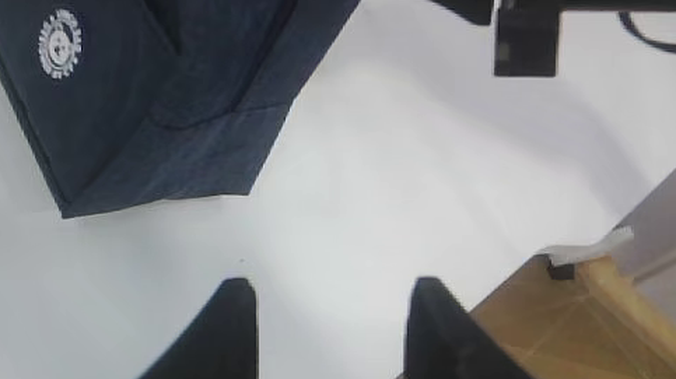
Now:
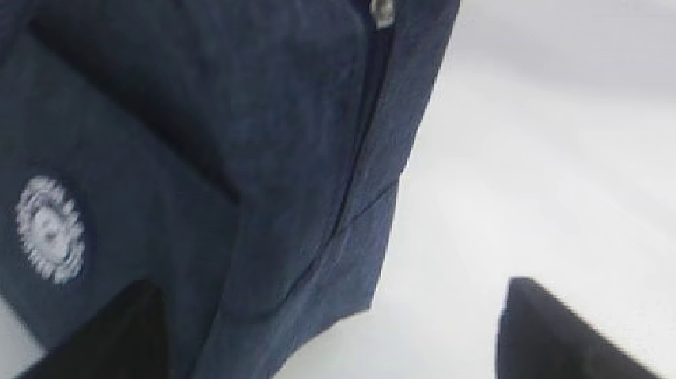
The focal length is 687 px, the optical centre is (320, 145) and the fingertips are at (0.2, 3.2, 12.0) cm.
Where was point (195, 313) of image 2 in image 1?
[132, 116]
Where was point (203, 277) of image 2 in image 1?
[144, 94]
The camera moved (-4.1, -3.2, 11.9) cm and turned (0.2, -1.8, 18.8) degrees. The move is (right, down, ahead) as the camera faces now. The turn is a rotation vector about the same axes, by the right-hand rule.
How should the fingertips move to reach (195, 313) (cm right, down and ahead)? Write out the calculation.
In image 1: (132, 116)
Lens distortion: small
Corrected for the turn = (132, 116) rotated by (-0.2, 1.8, -18.8) degrees = (156, 177)
Parallax in y = 177 - 313 = -136 px
Pixels from centre = 177 - 145 = 32 px
Depth = (focal length × move down - pixels from centre × move ahead) / parallax = (687 × (-3.2) - 32 × 11.9) / (-136) = (-2198.4 - 380.8) / (-136) = -2579.2 / (-136) = 19.0 cm
Right of the camera = (x - centre x) × depth / focal length = (195 - 320) × 19.0 / 687 = -3.5 cm
Down from the camera = (y - centre y) × depth / focal length = (313 - 145) × 19.0 / 687 = 4.6 cm
Offset = (right, down, depth) - fingertips = (-3.5, 4.6, 19.0) - (0.2, 3.2, 12.0) = (-3.7, 1.4, 7.0) cm
If I closed now, would that point be between the fingertips? no
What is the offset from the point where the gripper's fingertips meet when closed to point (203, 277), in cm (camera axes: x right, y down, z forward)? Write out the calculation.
In image 1: (144, 94)
Lens distortion: small
Corrected for the turn = (144, 94) rotated by (-0.2, 1.8, -18.8) degrees = (160, 152)
Parallax in y = 152 - 277 = -125 px
Pixels from centre = 152 - 145 = 7 px
Depth = (focal length × move down - pixels from centre × move ahead) / parallax = (687 × (-3.2) - 7 × 11.9) / (-125) = (-2198.4 - 83.3) / (-125) = -2281.7 / (-125) = 18.3 cm
Right of the camera = (x - centre x) × depth / focal length = (203 - 320) × 18.3 / 687 = -3.1 cm
Down from the camera = (y - centre y) × depth / focal length = (277 - 145) × 18.3 / 687 = 3.5 cm
Offset = (right, down, depth) - fingertips = (-3.1, 3.5, 18.3) - (0.2, 3.2, 12.0) = (-3.3, 0.3, 6.3) cm
If I closed now, would that point be between the fingertips? no
